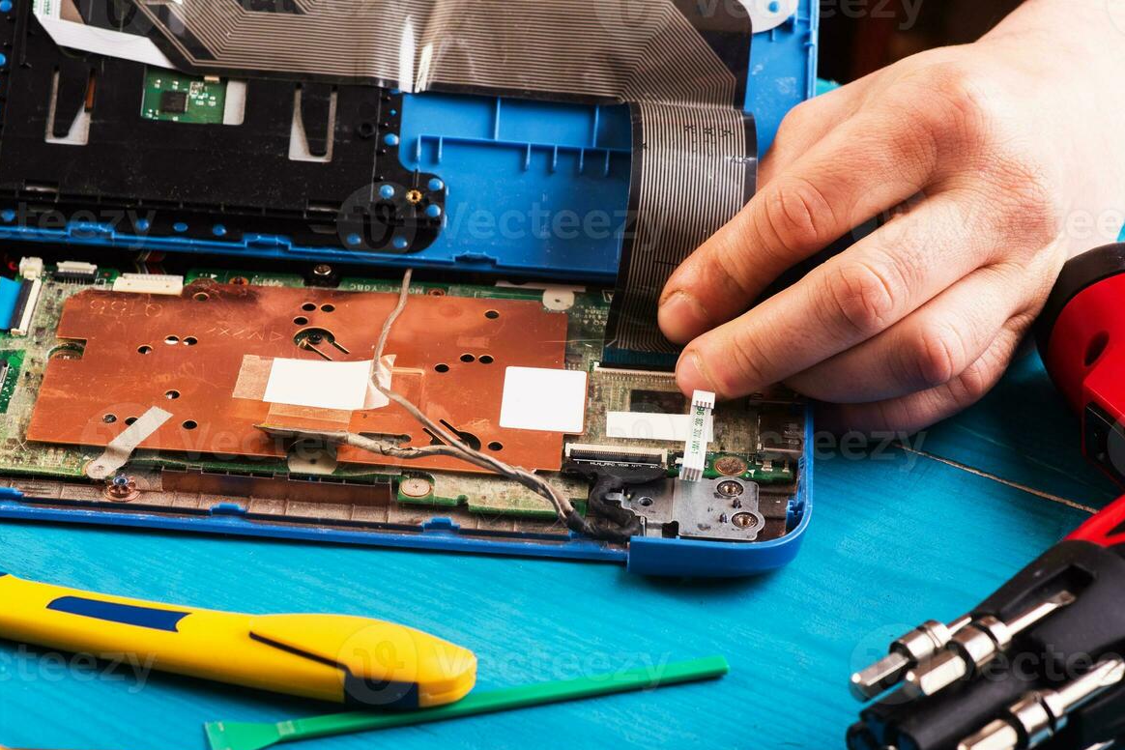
The z-distance from the camera to point 1071,300 is 54.4 centimetres.
The z-distance from the camera to the green plastic pry tool located at 453,710 is 49.5 centimetres.
The actual distance between the green plastic pry tool located at 453,710 and point 884,165 is close to 18.3 centimetres.
The distance separating point 239,391 and point 1071,300 is roughly 23.1 centimetres.
